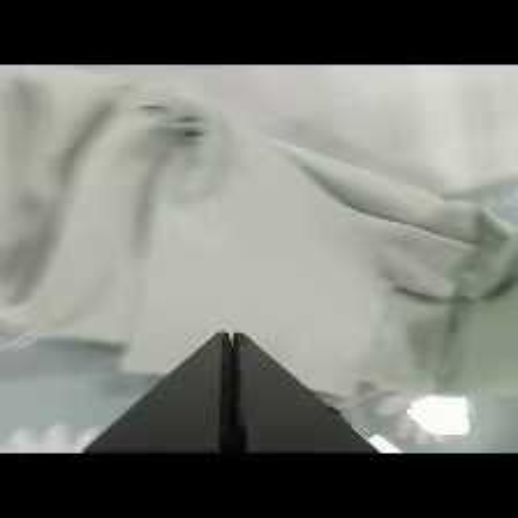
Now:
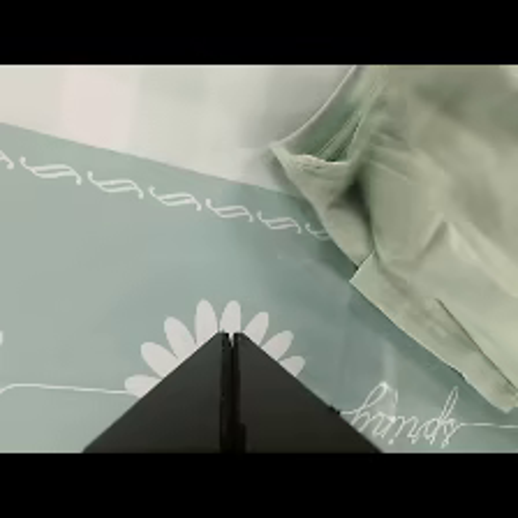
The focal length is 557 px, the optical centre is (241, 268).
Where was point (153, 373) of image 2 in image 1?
out of view
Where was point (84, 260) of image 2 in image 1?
out of view
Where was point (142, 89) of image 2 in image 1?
out of view
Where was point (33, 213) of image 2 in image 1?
out of view
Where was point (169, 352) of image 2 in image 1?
out of view
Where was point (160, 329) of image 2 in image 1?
out of view
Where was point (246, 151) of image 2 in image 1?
out of view
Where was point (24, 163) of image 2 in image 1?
out of view
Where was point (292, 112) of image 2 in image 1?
out of view
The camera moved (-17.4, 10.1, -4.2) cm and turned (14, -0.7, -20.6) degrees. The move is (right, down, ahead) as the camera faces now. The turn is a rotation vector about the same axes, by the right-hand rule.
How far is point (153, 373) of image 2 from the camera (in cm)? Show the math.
In image 1: out of view, so can't triangulate
Depth ~ 32.0 cm
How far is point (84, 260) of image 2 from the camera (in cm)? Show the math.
In image 1: out of view, so can't triangulate
Depth ~ 30.5 cm
